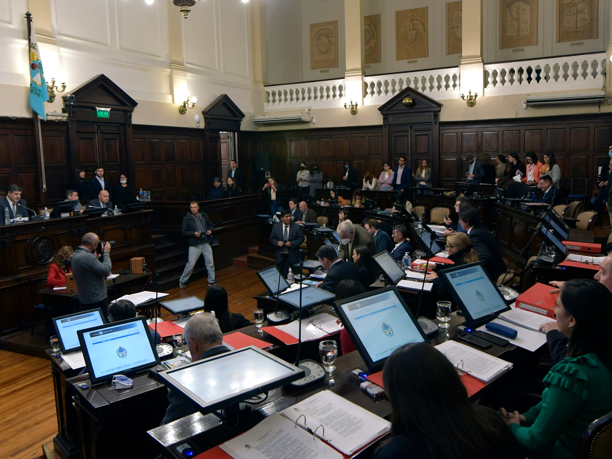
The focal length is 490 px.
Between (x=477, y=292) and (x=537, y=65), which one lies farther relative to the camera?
(x=537, y=65)

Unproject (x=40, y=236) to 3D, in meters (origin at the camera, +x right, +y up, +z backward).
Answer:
(-3.54, -0.09, -6.69)

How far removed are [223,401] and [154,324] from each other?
2584mm

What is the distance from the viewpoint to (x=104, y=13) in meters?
9.79

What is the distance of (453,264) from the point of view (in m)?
4.54

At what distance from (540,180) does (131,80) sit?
26.7ft

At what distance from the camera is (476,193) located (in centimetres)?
957

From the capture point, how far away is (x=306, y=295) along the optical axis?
136 inches

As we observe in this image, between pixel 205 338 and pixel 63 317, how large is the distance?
4.13 ft

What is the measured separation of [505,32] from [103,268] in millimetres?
11836

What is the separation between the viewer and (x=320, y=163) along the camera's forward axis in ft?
44.7

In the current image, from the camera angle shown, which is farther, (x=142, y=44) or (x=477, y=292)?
(x=142, y=44)

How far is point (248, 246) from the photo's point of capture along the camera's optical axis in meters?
11.0

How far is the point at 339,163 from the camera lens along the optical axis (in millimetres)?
13342

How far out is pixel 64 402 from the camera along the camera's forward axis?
346cm

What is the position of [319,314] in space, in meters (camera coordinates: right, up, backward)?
(0.10, -0.60, -3.50)

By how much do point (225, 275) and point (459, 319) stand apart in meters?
7.01

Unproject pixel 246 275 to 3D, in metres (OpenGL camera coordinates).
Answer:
(-1.13, -0.88, -9.53)

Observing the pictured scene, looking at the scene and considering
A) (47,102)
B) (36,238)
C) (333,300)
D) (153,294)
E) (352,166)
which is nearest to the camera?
(333,300)

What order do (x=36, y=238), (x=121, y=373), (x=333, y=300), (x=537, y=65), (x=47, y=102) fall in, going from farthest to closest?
(x=537, y=65) > (x=47, y=102) > (x=36, y=238) > (x=333, y=300) > (x=121, y=373)

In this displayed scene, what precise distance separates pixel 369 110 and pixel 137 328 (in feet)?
35.2

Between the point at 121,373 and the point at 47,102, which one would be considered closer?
the point at 121,373

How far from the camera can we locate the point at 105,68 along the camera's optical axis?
9.78 m
